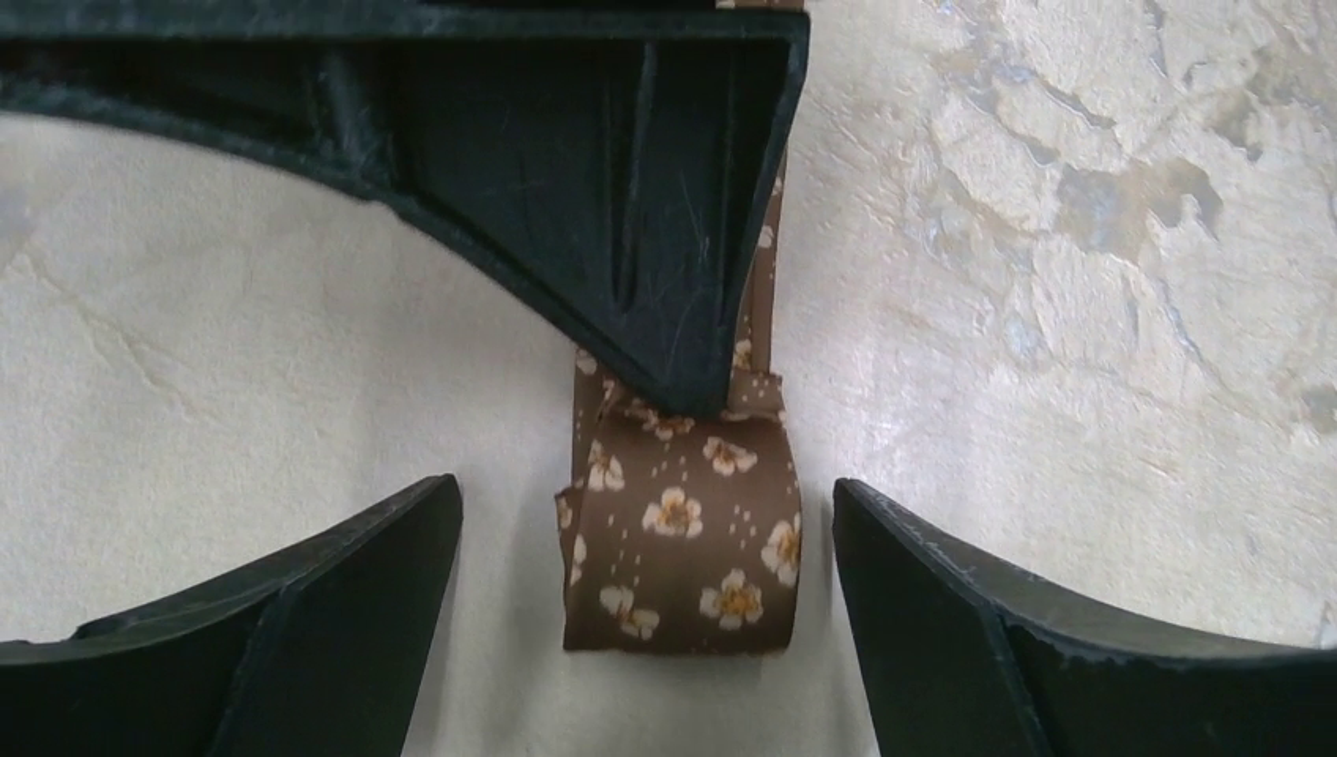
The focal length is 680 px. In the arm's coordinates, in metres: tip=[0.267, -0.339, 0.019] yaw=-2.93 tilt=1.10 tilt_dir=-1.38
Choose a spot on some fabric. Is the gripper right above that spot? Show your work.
Fabric: pixel (680, 505)
Spot straight below the gripper: (643, 493)
Gap right in the image: about 0.007 m
Gap up in the image: about -0.006 m
Image right, in the arm's axes = (cos(yaw), sin(yaw)) = (cos(-2.93), sin(-2.93)) = (-0.978, -0.210)
Image up, in the arm's axes = (-sin(yaw), cos(yaw)) = (0.210, -0.978)
Move = gap right * image right + gap up * image up = 0.007 * (-0.978, -0.210) + (-0.006) * (0.210, -0.978) = (-0.008, 0.004) m
Target = tip + move = (0.267, -0.339) + (-0.008, 0.004) = (0.259, -0.335) m
Length of the move = sqrt((-0.008)^2 + 0.004^2) = 0.009 m
Lined up (within 0.02 m)? 0.009 < 0.02, so yes
